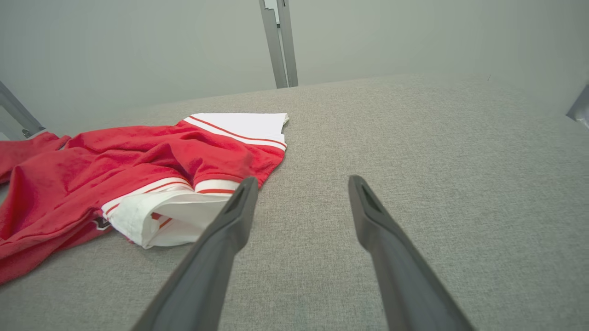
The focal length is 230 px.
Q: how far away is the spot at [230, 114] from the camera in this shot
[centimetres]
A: 34.5
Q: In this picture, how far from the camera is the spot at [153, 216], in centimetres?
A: 19.0
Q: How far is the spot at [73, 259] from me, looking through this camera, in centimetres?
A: 22.6
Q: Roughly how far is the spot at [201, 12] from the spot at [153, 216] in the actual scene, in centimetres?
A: 66.2
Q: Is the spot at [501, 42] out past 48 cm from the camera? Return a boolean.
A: True
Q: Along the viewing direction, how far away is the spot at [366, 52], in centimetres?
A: 69.1
